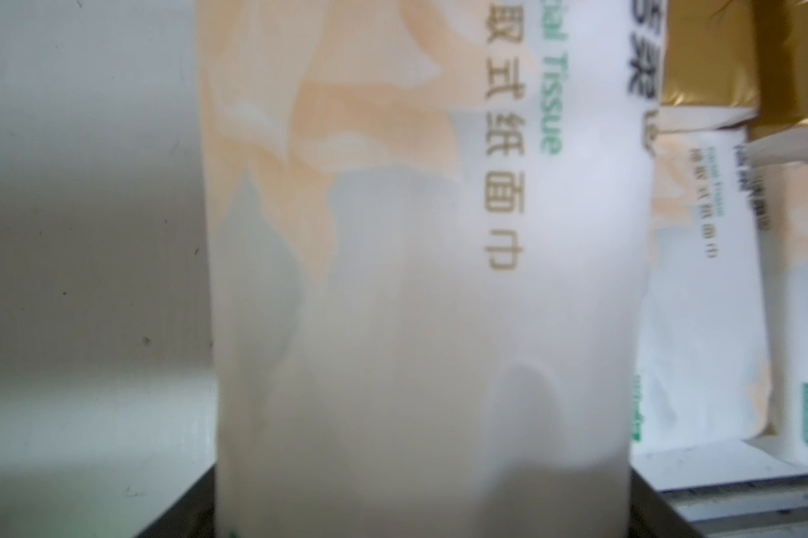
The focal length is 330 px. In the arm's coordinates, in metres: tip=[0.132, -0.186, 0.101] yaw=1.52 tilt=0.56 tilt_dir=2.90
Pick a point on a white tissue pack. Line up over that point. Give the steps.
White tissue pack: pixel (700, 399)
Going straight down, the gripper lands at: (401, 348)
Gap right in the picture ≈ 0.126 m
Gap up in the picture ≈ -0.012 m
Picture right, in the arm's axes = (cos(yaw), sin(yaw)) = (cos(1.52), sin(1.52)) = (0.051, 0.999)
Picture up, in the arm's axes = (-sin(yaw), cos(yaw)) = (-0.999, 0.051)
Move = gap right × picture right + gap up × picture up = 0.126 × (0.051, 0.999) + (-0.012) × (-0.999, 0.051) = (0.018, 0.125) m
Target = tip + move = (0.132, -0.186) + (0.018, 0.125) = (0.150, -0.061) m
Distance to move = √(0.018² + 0.125²) = 0.126 m
Lined up before moving (within 0.02 m)? 0.126 ≥ 0.02, so no
